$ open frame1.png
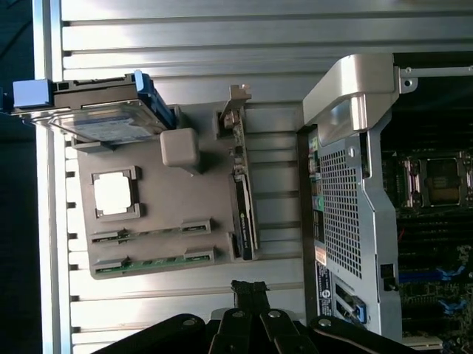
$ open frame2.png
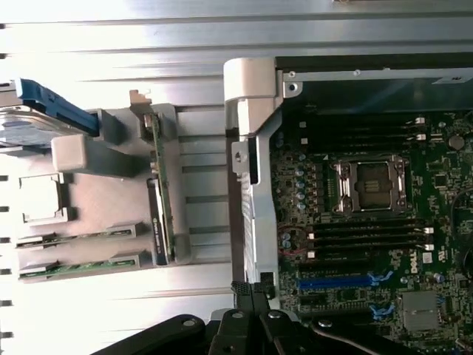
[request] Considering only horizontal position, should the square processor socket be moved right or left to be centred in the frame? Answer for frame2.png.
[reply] Left
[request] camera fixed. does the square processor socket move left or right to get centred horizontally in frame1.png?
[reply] Right
